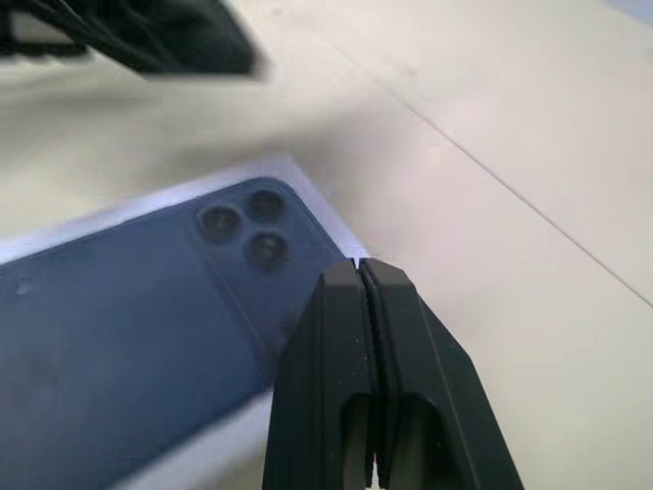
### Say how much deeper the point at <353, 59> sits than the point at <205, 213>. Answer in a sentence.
In this image, the point at <353, 59> is behind the point at <205, 213> by roughly 5.1 in.

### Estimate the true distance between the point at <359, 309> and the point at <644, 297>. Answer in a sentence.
A string stretched from the point at <359, 309> to the point at <644, 297> would measure 7.7 in.

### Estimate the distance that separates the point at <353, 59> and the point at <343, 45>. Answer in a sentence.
The actual distance between the point at <353, 59> and the point at <343, 45> is close to 0.8 in.

